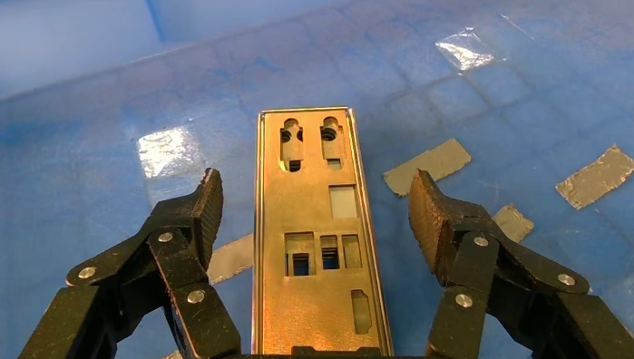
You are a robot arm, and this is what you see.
Could you estimate how far the spot at pixel (6,53) is from the camera?
A: 4.1 inches
B: 16.2 inches
C: 32.4 inches
D: 8.1 inches
Answer:
D
does the camera sit more than 3.8 inches from the spot at pixel (286,294)
A: No
B: Yes
Answer:
B
The spot at pixel (594,357) vs the spot at pixel (550,268): is the first one nearer the camera?
A: Yes
B: No
Answer:
A
What's the distance from my viewpoint to the spot at pixel (569,191)?
A: 7.5 inches
B: 10.8 inches
C: 5.2 inches
D: 3.6 inches
Answer:
A
which one closer to camera, the spot at pixel (623,47) or the spot at pixel (425,175)?
A: the spot at pixel (425,175)
B: the spot at pixel (623,47)
Answer:
A
